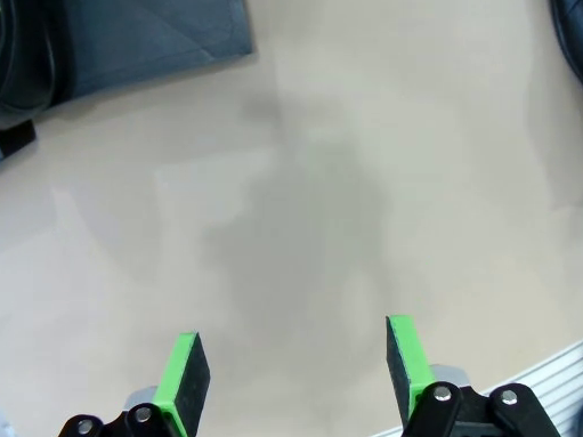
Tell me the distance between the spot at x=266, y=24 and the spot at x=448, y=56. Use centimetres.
16.0 centimetres
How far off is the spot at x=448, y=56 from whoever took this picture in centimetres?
32.7 centimetres
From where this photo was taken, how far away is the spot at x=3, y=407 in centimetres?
38.2 centimetres
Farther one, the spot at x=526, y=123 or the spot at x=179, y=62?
the spot at x=526, y=123
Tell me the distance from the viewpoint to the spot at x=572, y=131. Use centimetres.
33.7 centimetres
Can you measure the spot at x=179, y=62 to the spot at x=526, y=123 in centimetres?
30.4 centimetres
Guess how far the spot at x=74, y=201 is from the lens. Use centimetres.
34.4 centimetres
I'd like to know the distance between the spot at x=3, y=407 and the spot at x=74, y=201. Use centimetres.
29.4 centimetres
